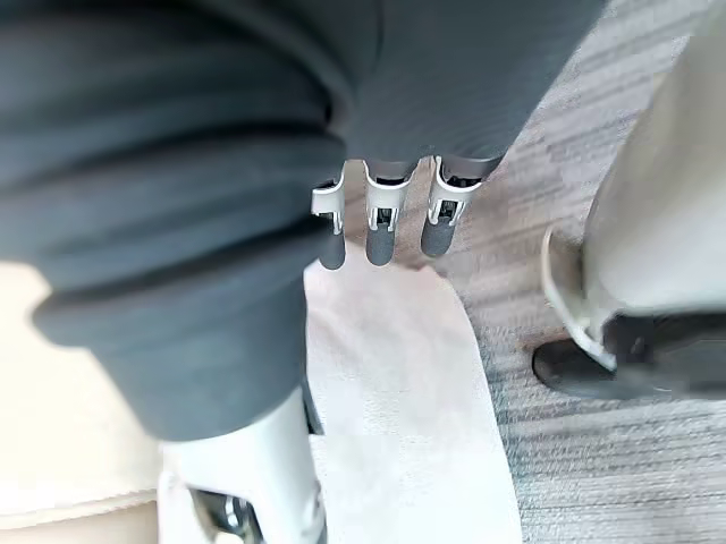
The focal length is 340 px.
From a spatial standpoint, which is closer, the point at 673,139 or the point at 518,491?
the point at 673,139

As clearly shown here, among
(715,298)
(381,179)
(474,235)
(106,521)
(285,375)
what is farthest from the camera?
(474,235)

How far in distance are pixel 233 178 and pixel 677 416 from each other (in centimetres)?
53.8

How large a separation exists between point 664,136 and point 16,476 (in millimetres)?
394

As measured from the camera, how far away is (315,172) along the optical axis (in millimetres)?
63

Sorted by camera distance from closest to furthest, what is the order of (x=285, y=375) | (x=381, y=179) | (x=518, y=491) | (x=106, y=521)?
(x=285, y=375), (x=381, y=179), (x=106, y=521), (x=518, y=491)

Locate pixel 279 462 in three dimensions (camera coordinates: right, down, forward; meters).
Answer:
(-0.016, 0.038, 0.073)

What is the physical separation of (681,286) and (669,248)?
0.088 feet

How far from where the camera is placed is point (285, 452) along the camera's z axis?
0.240 ft

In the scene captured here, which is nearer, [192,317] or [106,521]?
[192,317]

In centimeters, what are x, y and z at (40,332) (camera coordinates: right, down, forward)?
(-5.0, 0.7, 5.4)

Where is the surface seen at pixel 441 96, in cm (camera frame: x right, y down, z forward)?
(1.8, -3.9, 7.1)

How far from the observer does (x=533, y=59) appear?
0.213ft

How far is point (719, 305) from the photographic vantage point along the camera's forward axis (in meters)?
0.170

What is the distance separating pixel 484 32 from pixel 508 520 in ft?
1.568

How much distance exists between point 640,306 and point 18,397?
40.3cm

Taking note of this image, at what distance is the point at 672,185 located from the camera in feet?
0.458

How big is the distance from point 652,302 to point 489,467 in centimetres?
28.5

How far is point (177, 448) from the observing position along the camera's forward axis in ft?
0.219

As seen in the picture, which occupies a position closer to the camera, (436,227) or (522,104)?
(522,104)

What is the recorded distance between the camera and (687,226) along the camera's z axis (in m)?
0.140

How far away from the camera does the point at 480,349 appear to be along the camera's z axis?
1.480 ft

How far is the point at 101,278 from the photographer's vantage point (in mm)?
51
